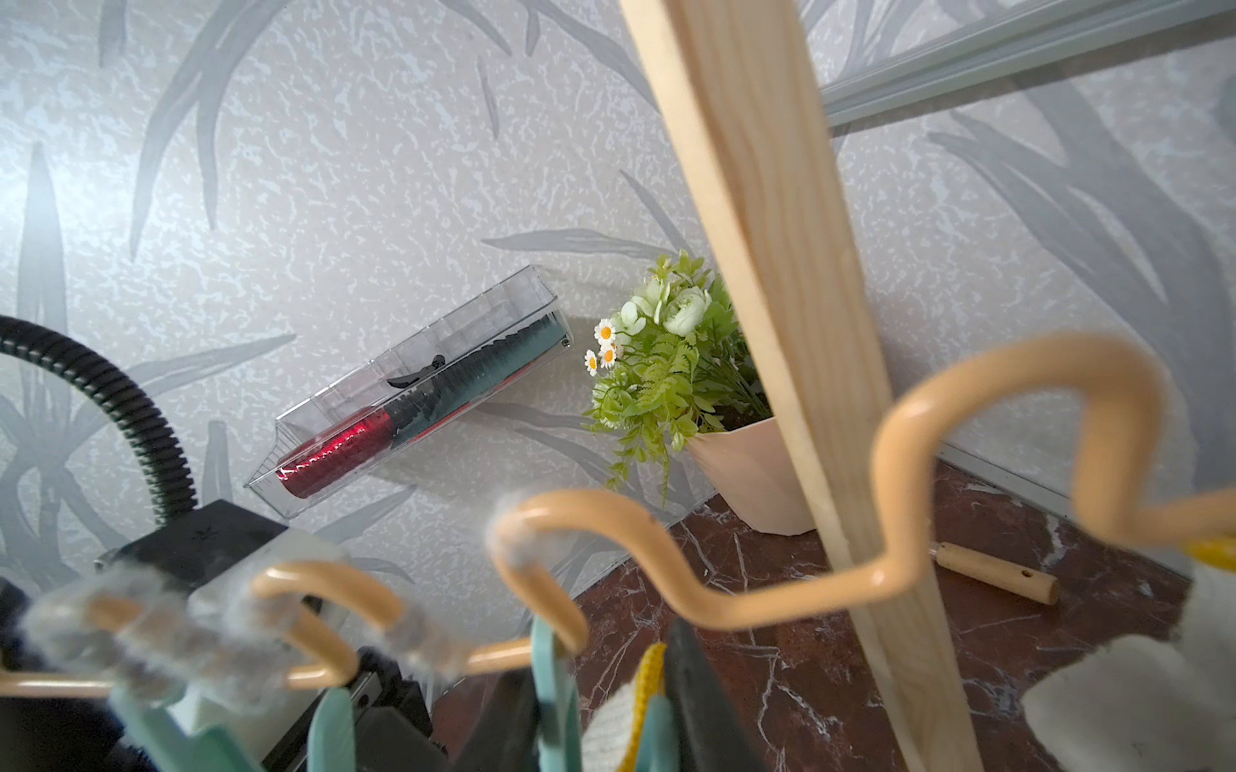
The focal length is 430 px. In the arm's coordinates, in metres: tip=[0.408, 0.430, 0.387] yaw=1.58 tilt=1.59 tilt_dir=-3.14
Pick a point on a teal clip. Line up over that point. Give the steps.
Teal clip: at (555, 695)
Spot straight below the gripper: (606, 636)
Offset right in the image ≈ -0.003 m
Offset up in the image ≈ -0.019 m
Image right, in the arm's axes = (cos(yaw), sin(yaw)) = (cos(1.58), sin(1.58)) = (-0.009, 1.000)
Image up, in the arm's axes = (-sin(yaw), cos(yaw)) = (-1.000, -0.009)
Move = offset right * image right + offset up * image up = -0.003 * (-0.009, 1.000) + (-0.019) * (-1.000, -0.009) = (0.019, -0.003) m
New position = tip + move = (0.408, 0.430) + (0.019, -0.003) = (0.427, 0.427) m
Distance to move = sqrt(0.019^2 + (-0.003)^2) = 0.019 m
Lined up before moving (within 0.02 m)? 0.019 < 0.02, so yes
